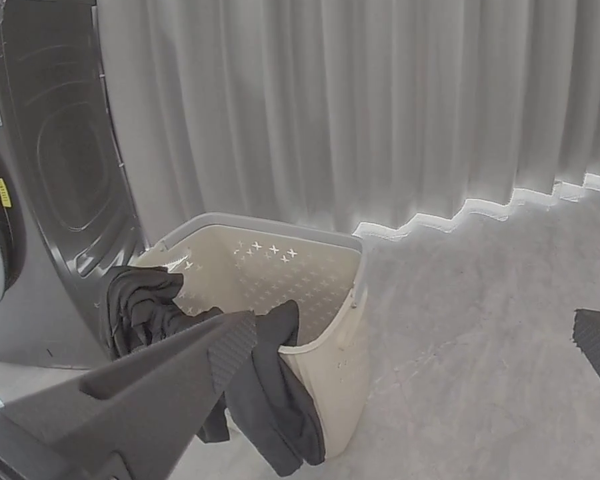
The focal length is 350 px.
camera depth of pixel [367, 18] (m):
0.824
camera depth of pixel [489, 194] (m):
1.172
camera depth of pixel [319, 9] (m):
0.800
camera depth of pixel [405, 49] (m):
0.851
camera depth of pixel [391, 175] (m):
1.084
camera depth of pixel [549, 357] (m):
0.660
